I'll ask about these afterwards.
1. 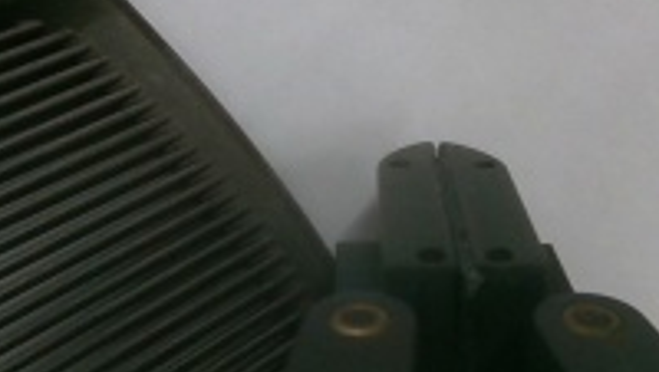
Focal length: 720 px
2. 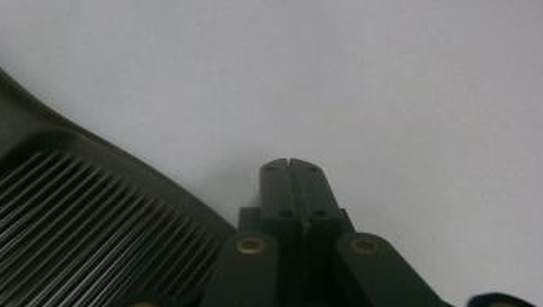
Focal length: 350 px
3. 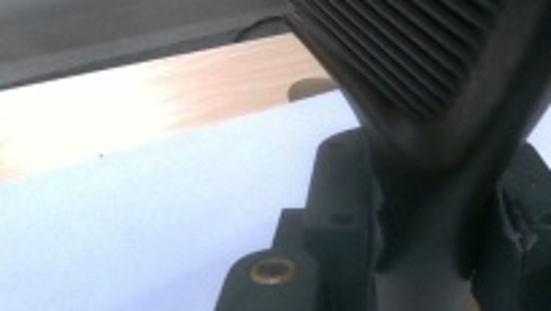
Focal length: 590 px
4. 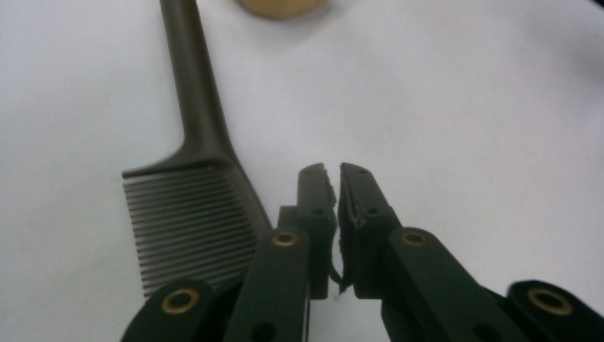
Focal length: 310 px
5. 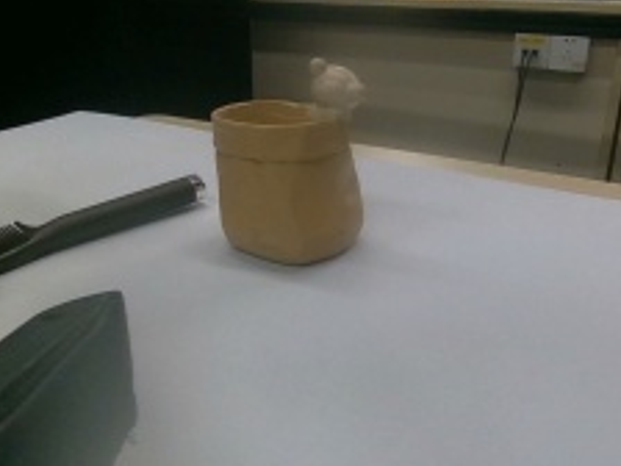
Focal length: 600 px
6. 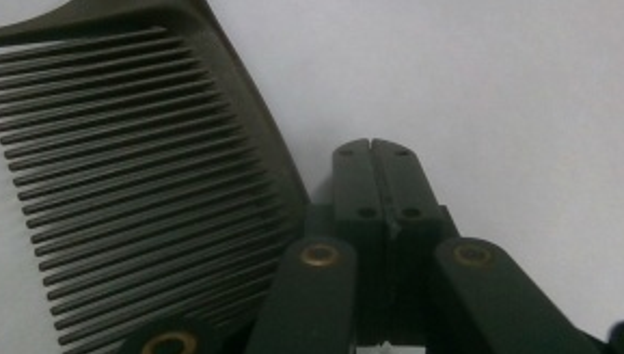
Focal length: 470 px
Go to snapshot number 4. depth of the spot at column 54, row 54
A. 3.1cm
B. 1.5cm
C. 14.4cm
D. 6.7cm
C
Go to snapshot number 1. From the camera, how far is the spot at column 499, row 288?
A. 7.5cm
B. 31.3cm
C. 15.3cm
A
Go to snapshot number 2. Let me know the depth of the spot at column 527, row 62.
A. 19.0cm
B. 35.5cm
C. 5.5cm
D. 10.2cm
A
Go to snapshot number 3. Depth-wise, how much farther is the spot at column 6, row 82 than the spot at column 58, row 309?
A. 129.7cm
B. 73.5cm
A
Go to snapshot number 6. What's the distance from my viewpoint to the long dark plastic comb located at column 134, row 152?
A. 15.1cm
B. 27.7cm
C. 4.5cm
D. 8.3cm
D
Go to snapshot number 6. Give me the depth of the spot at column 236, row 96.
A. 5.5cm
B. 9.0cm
B
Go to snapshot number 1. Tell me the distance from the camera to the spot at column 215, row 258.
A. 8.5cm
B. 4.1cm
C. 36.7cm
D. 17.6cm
A
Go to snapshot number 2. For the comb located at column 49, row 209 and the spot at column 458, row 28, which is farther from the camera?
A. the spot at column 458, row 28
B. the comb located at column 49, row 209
A
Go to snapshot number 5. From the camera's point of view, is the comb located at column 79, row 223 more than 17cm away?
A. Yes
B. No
A
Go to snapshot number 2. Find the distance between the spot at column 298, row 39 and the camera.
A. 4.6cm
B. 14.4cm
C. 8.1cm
B
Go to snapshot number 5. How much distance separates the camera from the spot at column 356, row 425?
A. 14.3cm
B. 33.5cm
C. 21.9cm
C
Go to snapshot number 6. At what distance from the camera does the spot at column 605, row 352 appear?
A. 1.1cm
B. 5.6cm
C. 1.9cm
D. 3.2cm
B
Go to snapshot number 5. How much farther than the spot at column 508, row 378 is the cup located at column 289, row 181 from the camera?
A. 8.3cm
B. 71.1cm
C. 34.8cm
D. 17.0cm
A
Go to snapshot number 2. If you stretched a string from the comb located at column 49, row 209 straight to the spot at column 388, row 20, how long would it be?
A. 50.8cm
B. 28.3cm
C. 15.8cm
C
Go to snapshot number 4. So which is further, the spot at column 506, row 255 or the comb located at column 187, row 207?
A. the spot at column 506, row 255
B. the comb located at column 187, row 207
A
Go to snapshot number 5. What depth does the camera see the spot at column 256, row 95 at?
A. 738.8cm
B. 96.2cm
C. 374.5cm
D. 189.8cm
D
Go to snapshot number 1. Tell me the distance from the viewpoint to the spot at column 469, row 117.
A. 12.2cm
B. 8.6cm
A
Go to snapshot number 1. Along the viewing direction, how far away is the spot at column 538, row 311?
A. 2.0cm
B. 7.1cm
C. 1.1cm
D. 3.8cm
B
